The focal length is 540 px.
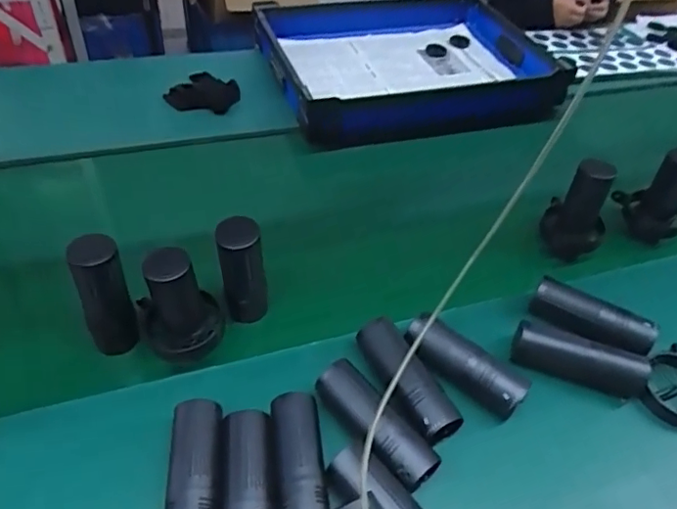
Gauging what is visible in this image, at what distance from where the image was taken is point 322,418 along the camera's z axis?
629 millimetres

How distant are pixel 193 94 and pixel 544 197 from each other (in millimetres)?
737

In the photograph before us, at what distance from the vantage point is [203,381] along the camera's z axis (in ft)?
2.271

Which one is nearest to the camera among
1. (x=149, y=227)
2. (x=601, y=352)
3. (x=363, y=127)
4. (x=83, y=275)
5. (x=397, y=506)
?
(x=397, y=506)

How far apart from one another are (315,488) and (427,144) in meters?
0.815

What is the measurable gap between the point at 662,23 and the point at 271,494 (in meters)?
1.851

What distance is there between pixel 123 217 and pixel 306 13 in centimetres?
71.6

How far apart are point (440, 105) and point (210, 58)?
0.519 meters

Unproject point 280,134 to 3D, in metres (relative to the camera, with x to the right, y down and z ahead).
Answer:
(-0.115, -0.237, 1.077)

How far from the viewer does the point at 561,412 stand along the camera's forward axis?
2.305ft

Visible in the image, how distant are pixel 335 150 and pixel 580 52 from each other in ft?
2.992

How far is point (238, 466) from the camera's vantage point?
568 millimetres

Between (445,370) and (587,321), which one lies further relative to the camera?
(587,321)

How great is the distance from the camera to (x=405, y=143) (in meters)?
1.160

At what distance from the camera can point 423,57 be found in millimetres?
1368

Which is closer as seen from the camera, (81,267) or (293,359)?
(81,267)

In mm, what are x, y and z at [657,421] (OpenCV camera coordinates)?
(420, 219, 717)

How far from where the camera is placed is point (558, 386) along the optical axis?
0.724 meters

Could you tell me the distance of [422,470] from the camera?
589mm

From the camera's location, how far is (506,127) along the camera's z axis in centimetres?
123.4

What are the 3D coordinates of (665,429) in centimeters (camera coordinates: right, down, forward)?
(42.6, 22.7, 71.0)

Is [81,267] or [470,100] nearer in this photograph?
[81,267]

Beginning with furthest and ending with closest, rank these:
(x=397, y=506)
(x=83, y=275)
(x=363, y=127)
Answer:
1. (x=363, y=127)
2. (x=83, y=275)
3. (x=397, y=506)
